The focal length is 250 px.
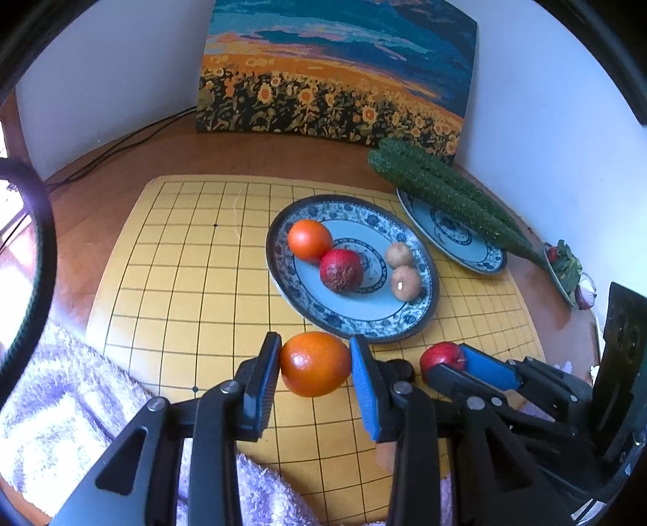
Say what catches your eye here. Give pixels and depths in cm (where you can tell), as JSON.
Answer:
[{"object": "dark red wrinkled fruit", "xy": [341, 270], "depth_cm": 16.1}, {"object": "purple fluffy towel", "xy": [53, 425]}]

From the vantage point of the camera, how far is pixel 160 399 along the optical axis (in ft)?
0.219

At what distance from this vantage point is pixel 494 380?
0.416 ft

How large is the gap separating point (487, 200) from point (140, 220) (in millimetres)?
400

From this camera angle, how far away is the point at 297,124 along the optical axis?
13.08 inches

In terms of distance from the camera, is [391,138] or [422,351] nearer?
[422,351]

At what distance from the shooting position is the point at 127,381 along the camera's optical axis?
10.6 cm

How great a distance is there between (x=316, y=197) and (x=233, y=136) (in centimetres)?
20.0

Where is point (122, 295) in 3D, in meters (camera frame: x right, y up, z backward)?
(-0.140, -0.014, -0.143)

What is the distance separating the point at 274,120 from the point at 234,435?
387 millimetres

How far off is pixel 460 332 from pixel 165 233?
0.896 feet

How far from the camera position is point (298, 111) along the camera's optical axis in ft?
1.046

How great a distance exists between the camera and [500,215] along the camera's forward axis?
257 millimetres

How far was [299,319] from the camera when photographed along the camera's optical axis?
167 mm

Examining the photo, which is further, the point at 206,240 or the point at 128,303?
the point at 206,240

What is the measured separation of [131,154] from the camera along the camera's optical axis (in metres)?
0.249

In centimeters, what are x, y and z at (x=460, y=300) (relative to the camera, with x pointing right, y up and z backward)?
(14.6, -2.4, -21.3)

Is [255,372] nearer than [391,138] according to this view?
Yes
